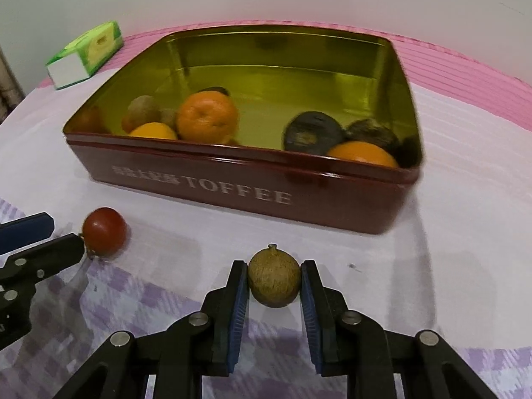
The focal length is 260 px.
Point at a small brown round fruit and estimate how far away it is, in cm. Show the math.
Location: (275, 275)
Edges: (252, 256), (295, 299)
Size in pixels = sqrt((295 - 252)**2 + (299 - 256)**2) = 61 px
Physical size ~ 2.7 cm
Distance = focal length * physical size / size in pixels = 260 * 2.7 / 61 = 11.5 cm
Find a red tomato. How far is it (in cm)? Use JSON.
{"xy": [103, 231], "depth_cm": 12.5}
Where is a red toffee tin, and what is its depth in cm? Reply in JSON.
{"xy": [257, 194], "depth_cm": 13.3}
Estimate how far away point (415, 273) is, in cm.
12.1
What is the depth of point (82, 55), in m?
0.280
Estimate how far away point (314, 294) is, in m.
0.091
